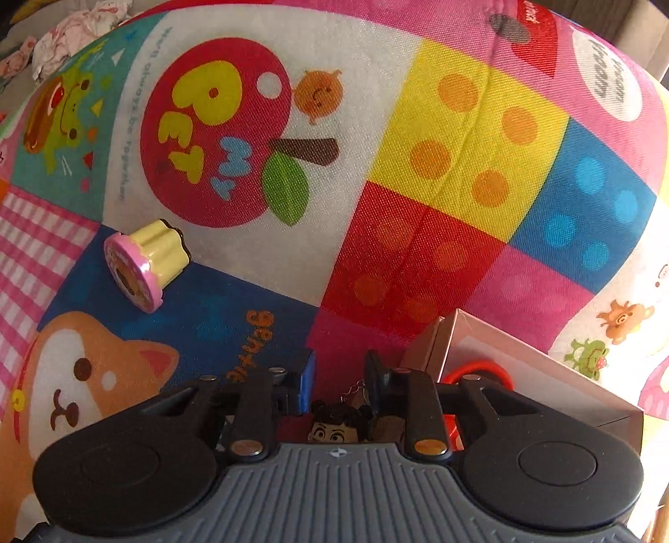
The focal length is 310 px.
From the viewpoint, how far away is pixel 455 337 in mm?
155

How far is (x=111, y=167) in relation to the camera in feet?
0.613

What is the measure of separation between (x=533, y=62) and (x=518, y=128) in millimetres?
50

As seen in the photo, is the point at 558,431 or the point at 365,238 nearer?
the point at 558,431

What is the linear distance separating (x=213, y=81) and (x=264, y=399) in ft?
0.613

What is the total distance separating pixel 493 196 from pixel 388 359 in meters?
0.123

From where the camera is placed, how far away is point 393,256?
0.201 meters

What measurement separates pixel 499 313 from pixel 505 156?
0.383ft

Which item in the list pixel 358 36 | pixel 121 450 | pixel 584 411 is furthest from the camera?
pixel 584 411

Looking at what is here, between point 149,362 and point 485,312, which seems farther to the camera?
point 485,312

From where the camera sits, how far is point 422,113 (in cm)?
15.0

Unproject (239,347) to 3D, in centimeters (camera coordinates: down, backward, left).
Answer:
(4.1, -18.5, 6.2)

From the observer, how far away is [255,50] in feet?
0.480

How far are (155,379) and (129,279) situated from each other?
0.211 ft

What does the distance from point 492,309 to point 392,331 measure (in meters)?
0.078

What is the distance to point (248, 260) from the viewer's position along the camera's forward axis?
0.692 feet

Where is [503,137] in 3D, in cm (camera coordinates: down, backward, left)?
(-8.2, -14.6, -9.4)

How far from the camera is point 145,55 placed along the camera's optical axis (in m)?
0.152

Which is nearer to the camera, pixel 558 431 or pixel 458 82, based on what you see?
pixel 558 431

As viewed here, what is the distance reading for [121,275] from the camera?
165 millimetres

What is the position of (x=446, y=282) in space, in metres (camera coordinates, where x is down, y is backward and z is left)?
(0.001, -0.205, -0.074)

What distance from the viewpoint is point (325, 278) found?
0.212 m

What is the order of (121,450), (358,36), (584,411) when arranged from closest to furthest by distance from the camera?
(121,450) < (358,36) < (584,411)
